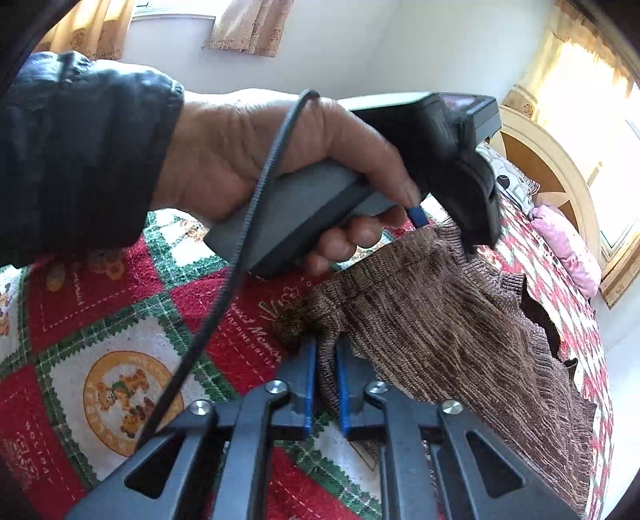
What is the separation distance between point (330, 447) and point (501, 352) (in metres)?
0.153

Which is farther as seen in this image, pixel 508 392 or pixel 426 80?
pixel 426 80

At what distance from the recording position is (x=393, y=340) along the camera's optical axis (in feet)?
0.439

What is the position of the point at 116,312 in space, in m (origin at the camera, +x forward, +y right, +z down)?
(0.087, -0.100, 0.018)

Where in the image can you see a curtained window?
(577,80)

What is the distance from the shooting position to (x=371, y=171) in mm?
94

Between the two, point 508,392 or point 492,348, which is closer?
point 508,392

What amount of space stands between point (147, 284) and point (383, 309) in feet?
0.441

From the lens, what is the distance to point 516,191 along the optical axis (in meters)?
0.927

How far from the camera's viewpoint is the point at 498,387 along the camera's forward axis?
0.420 ft

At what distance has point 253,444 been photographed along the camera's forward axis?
5.0cm

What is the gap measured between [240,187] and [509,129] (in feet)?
5.678

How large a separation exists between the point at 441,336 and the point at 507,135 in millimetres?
1653

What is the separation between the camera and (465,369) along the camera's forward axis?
134mm

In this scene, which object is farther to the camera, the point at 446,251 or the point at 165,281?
the point at 446,251

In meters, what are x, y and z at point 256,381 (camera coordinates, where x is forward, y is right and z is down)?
(0.098, -0.029, 0.047)

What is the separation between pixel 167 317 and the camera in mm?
98

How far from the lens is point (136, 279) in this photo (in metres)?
0.102
